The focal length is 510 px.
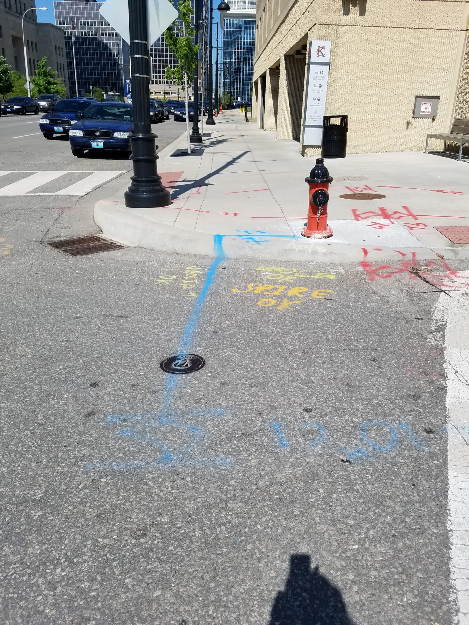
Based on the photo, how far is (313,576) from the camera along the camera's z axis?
2.05 meters

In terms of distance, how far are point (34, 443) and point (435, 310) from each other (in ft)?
12.2

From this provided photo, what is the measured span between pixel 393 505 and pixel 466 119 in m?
15.1

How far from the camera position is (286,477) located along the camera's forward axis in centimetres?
260

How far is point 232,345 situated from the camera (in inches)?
161

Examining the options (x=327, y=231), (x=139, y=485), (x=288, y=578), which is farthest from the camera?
(x=327, y=231)

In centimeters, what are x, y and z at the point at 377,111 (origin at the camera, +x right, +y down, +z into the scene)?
(441, -623, 1563)

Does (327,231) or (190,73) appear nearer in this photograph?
(327,231)

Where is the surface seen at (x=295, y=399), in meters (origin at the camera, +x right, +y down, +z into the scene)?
(0.40, 0.57, 3.31)

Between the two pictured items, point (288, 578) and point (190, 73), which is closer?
point (288, 578)

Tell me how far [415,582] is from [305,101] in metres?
15.5

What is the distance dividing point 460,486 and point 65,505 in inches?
76.6

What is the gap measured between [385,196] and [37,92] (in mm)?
77429

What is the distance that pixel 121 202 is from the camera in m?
8.83

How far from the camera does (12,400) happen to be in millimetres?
3293

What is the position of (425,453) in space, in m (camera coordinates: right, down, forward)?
(1.05, 0.78, 2.78)

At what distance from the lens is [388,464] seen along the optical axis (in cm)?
269

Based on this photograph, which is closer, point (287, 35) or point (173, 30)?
point (173, 30)

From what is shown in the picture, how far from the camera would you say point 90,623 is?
73.2 inches

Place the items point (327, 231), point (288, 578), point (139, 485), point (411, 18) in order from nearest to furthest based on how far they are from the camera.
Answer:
1. point (288, 578)
2. point (139, 485)
3. point (327, 231)
4. point (411, 18)

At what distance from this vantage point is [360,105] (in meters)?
15.5

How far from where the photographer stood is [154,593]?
197cm

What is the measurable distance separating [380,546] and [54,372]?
2505mm
